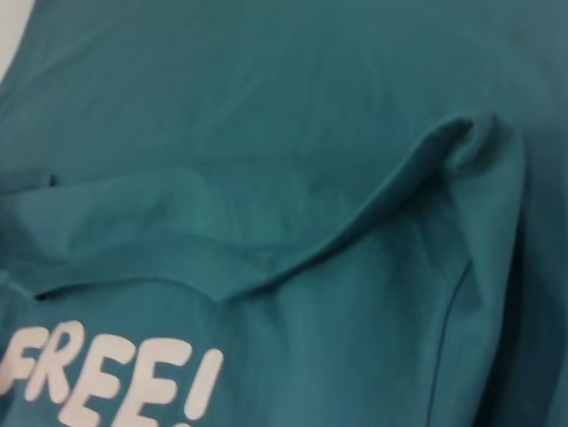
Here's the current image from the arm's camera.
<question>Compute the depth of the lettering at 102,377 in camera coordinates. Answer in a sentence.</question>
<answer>Measured from the camera, the lettering at 102,377 is 33.4 cm away.</answer>
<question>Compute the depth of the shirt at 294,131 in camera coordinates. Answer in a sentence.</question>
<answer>Measured from the camera, the shirt at 294,131 is 35.6 cm away.</answer>
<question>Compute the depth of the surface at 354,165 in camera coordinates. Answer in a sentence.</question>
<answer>Measured from the camera, the surface at 354,165 is 32.0 cm away.</answer>
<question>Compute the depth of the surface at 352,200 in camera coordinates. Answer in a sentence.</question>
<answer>Measured from the camera, the surface at 352,200 is 30.8 cm away.</answer>
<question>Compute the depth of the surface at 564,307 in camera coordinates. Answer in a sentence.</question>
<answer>Measured from the camera, the surface at 564,307 is 23.5 cm away.</answer>
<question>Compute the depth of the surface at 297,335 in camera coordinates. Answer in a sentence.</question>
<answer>Measured from the camera, the surface at 297,335 is 28.4 cm away.</answer>
